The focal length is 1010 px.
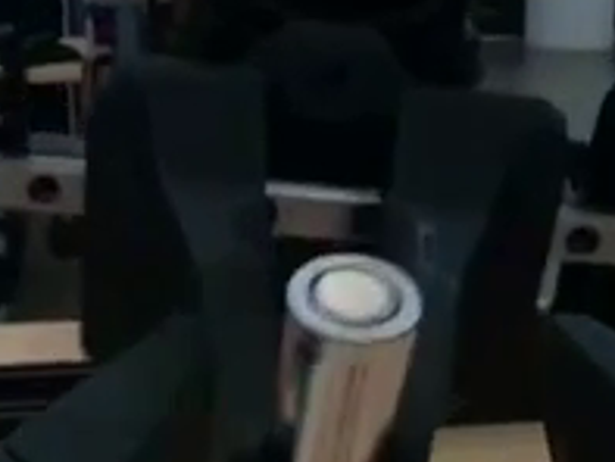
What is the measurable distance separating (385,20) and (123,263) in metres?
0.072

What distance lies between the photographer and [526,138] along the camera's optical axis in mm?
168

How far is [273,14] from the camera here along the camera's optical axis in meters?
0.195

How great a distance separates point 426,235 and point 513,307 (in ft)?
0.095

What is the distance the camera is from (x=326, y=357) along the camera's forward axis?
104 mm

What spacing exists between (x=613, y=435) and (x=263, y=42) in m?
0.121

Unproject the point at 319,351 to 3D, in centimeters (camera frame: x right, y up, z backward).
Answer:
(0.1, -1.2, -10.4)

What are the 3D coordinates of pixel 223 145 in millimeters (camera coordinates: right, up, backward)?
(-14, 14, -163)

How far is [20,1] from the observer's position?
129.70 inches

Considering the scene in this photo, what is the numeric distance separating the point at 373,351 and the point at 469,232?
5.9cm

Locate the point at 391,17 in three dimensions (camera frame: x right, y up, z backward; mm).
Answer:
(16, 42, -198)

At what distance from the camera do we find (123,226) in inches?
6.64

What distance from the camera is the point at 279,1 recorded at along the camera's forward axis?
19.5 cm

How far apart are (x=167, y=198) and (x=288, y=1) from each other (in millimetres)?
59

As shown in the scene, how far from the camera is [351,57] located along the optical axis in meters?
0.190

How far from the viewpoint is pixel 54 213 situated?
0.195 meters

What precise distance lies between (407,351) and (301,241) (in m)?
0.082

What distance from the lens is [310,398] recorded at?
0.108 m
